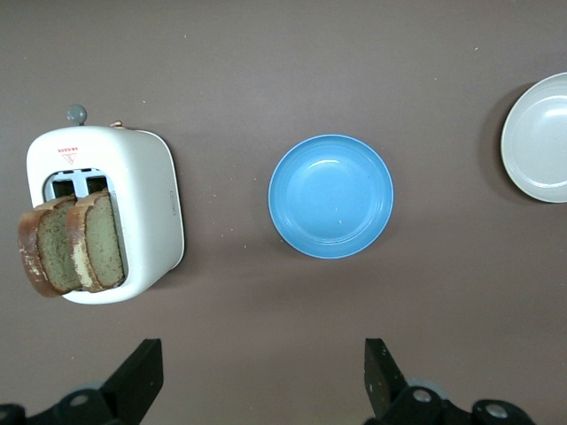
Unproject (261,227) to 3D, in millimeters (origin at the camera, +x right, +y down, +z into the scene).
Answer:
(-41, 18, 578)

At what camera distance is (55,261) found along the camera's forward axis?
1.217 ft

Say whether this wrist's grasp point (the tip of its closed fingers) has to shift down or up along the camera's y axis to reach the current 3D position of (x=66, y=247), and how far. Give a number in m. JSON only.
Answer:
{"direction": "up", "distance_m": 0.026}

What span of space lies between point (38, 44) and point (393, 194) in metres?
0.614

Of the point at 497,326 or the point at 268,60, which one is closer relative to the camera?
the point at 268,60

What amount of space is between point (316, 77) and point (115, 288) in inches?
16.55

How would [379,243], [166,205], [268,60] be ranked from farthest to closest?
[379,243], [268,60], [166,205]

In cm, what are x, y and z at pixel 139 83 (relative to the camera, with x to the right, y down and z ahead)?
(-23.4, -21.1, 54.3)

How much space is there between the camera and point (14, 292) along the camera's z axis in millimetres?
601

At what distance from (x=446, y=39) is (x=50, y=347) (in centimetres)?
85.6

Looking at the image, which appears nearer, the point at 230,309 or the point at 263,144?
the point at 263,144

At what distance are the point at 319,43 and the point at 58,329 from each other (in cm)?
66.6

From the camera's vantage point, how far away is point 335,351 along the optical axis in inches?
24.10

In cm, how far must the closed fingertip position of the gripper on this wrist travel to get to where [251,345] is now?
48.2

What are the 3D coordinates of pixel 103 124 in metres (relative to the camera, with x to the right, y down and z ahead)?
(-0.297, -0.149, 0.553)

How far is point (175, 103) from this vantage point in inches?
21.54

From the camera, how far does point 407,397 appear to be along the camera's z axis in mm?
103

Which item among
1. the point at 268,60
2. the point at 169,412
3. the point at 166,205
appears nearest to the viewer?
the point at 166,205

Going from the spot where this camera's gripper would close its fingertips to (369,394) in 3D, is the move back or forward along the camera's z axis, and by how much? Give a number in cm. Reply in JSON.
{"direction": "back", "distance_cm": 2.3}

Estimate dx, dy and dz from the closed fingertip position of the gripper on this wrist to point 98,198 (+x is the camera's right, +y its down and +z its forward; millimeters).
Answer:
(-204, -82, 225)

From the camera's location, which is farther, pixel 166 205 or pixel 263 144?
pixel 263 144

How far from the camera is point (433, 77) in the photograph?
1.765 feet

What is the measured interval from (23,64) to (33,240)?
365mm

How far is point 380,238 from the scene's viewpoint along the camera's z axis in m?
0.579

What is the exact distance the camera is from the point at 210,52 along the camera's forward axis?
0.534 meters

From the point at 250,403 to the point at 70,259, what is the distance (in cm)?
42.0

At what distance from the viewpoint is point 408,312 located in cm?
59.9
